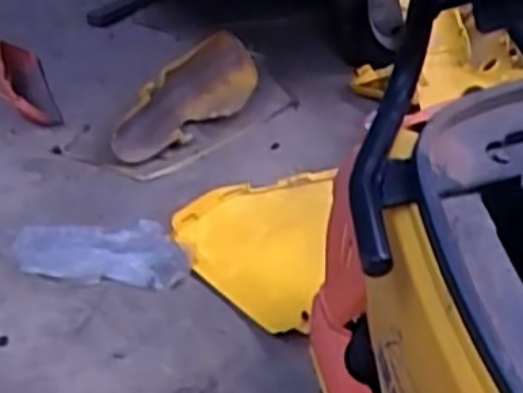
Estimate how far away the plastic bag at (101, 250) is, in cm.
127.7
